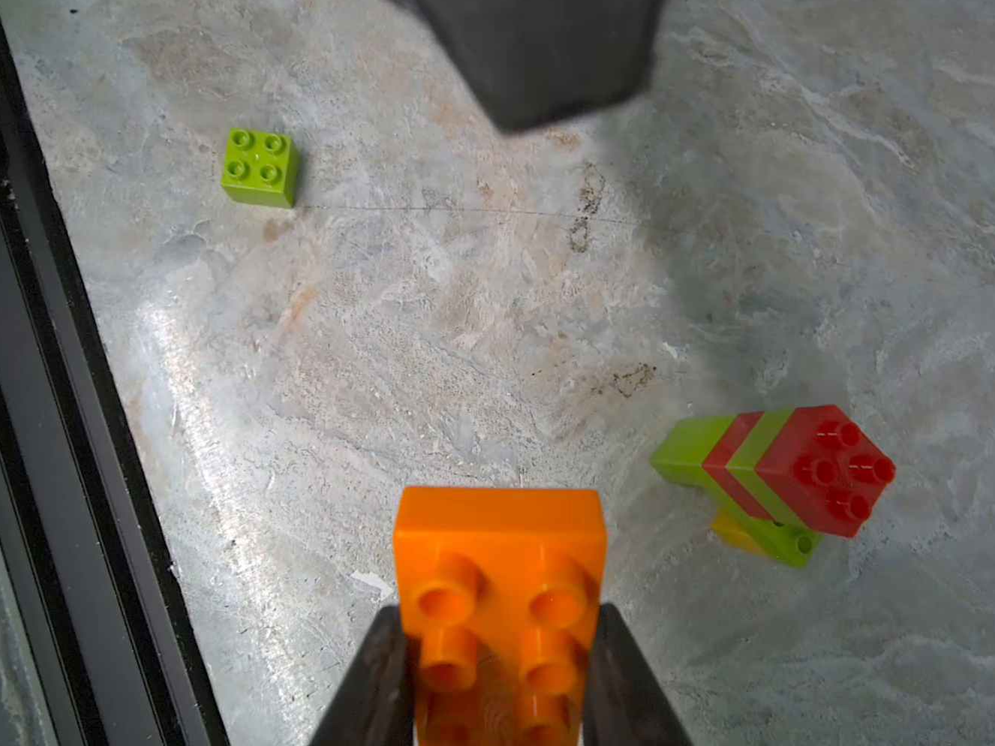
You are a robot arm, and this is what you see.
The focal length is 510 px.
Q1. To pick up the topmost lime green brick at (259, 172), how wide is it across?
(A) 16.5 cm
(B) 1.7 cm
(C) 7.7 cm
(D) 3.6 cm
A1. (D) 3.6 cm

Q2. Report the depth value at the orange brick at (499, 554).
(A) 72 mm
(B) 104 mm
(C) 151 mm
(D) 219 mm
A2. (A) 72 mm

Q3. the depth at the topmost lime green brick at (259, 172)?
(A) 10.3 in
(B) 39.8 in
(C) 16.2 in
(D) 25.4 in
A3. (A) 10.3 in

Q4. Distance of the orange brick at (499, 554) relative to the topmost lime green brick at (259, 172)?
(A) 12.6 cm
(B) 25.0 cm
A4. (B) 25.0 cm

